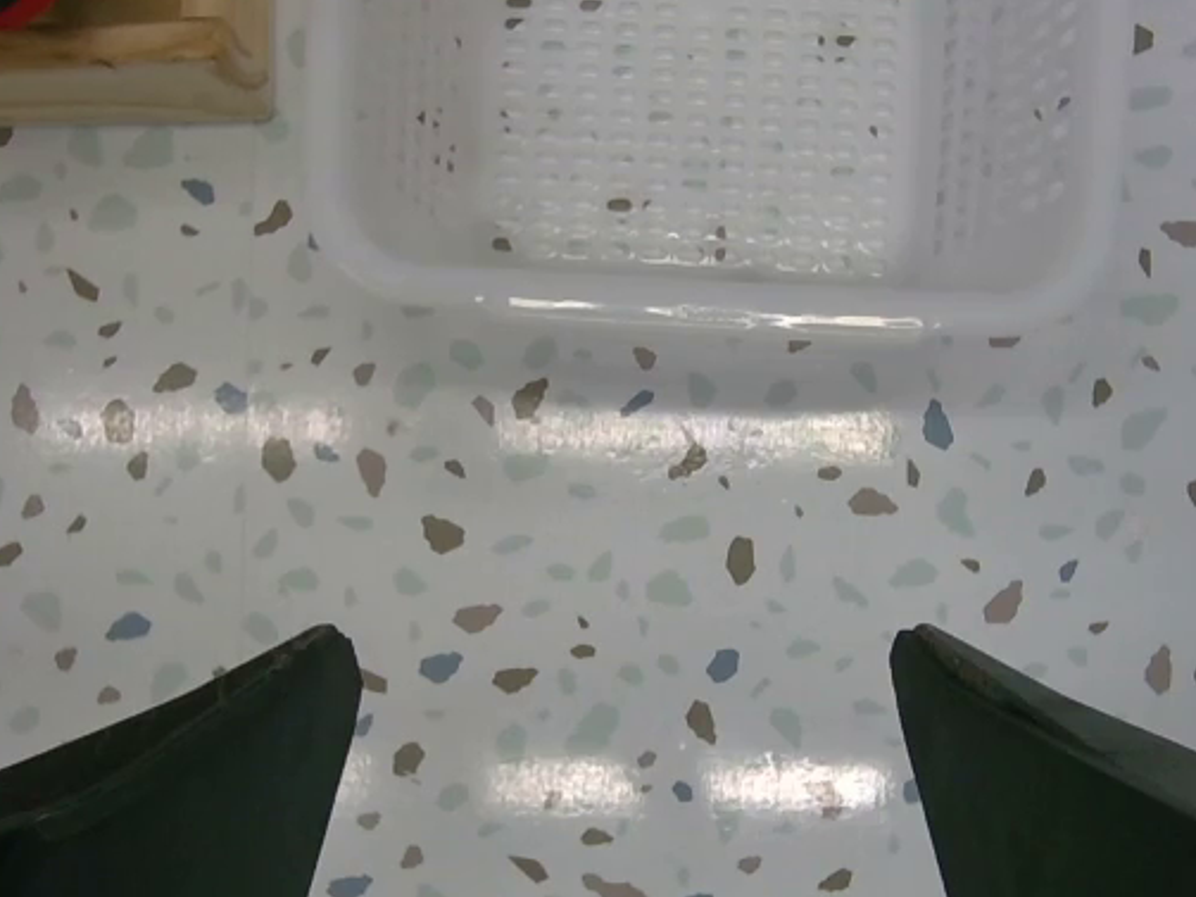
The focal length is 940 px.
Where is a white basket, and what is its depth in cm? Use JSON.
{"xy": [852, 136], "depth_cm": 40.2}
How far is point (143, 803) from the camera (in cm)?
8.5
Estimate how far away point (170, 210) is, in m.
0.400
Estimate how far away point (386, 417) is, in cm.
40.1
